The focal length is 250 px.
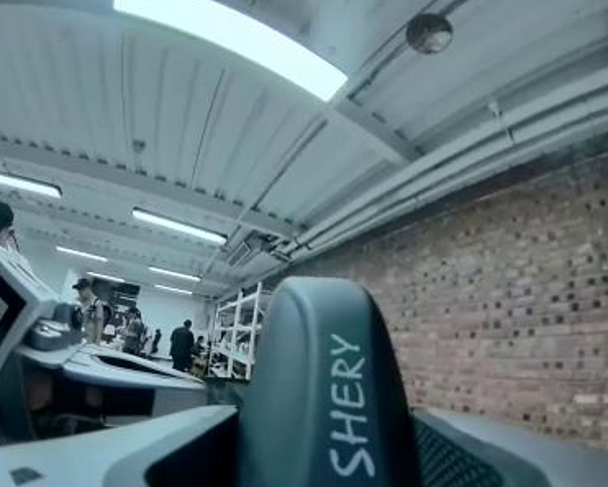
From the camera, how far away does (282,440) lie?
2.38 inches

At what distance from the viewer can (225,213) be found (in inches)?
113.41

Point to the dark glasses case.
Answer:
(315, 468)

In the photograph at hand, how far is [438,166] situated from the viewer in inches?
59.93

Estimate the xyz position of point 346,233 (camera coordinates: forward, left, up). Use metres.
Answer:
(2.510, -0.433, 0.105)

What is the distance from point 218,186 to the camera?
8.871 feet

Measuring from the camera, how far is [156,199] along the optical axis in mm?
2615

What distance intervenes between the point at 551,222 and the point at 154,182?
11.289ft

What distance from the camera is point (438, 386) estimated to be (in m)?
1.302

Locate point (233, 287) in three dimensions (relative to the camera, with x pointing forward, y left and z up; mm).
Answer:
(4818, 1414, -857)

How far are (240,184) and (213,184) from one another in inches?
11.76

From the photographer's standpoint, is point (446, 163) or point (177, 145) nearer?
point (446, 163)

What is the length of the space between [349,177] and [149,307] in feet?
15.418

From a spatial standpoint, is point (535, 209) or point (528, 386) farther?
point (535, 209)

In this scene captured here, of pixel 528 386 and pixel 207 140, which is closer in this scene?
pixel 528 386

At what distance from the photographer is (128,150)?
2201 millimetres

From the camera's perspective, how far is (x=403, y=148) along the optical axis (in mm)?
1773

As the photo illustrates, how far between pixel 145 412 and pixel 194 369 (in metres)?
5.256
